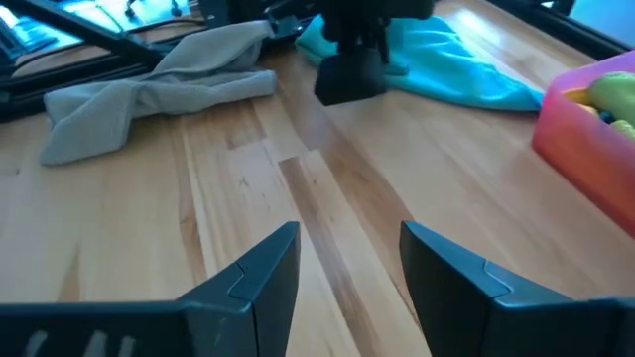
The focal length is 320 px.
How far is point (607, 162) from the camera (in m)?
0.25
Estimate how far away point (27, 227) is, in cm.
30.4
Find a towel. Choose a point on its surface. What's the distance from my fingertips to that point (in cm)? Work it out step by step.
Where the fingertips would meet: pixel (353, 234), depth ≈ 10.9 cm
Towel: pixel (205, 74), depth ≈ 39.7 cm
Forward = object depth - fingertip depth = 39.7 - 10.9 = 28.8 cm
Right of the fingertips ≈ -15.5 cm
Down from the fingertips ≈ -14.9 cm
Total distance = √(forward² + right² + down²) = √(28.8² + (-15.5)² + (-14.9)²) = 35.9 cm
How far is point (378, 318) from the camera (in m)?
0.23
